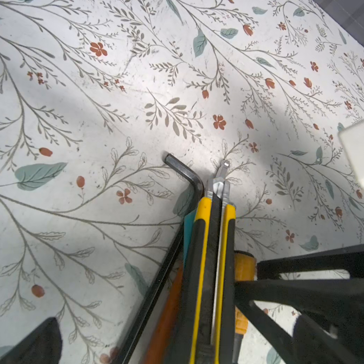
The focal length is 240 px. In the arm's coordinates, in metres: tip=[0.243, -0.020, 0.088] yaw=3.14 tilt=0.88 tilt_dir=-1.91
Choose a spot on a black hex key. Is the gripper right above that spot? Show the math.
Black hex key: at (185, 173)
Where the gripper would land: (131, 313)
Error right in the image ≈ 0.040 m
Error up in the image ≈ 0.100 m
Image right, in the arm's axes = (cos(yaw), sin(yaw)) = (cos(3.14), sin(3.14)) = (-1.000, 0.002)
Image up, in the arm's axes = (-sin(yaw), cos(yaw)) = (-0.002, -1.000)
Move = error right × image right + error up × image up = 0.040 × (-1.000, 0.002) + 0.100 × (-0.002, -1.000) = (-0.040, -0.100) m
Target = tip + move = (0.243, -0.020) + (-0.040, -0.100) = (0.203, -0.120) m
Distance to move = √((-0.040)² + (-0.100)²) = 0.108 m
Lined up (within 0.02 m)? 0.108 ≥ 0.02, so no
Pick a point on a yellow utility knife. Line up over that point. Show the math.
Yellow utility knife: at (211, 276)
Where the gripper would land: (131, 313)
Error right in the image ≈ 0.043 m
Error up in the image ≈ 0.021 m
Image right, in the arm's axes = (cos(yaw), sin(yaw)) = (cos(3.14), sin(3.14)) = (-1.000, 0.002)
Image up, in the arm's axes = (-sin(yaw), cos(yaw)) = (-0.002, -1.000)
Move = error right × image right + error up × image up = 0.043 × (-1.000, 0.002) + 0.021 × (-0.002, -1.000) = (-0.043, -0.021) m
Target = tip + move = (0.243, -0.020) + (-0.043, -0.021) = (0.200, -0.041) m
Distance to move = √((-0.043)² + (-0.021)²) = 0.048 m
Lined up already (within 0.02 m)? 0.048 ≥ 0.02, so no
